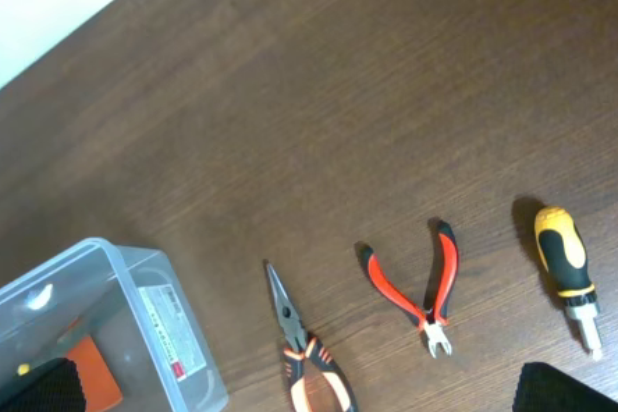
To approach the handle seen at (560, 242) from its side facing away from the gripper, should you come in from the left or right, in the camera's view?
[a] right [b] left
[a]
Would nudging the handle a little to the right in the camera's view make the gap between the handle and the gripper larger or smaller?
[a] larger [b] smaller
[a]
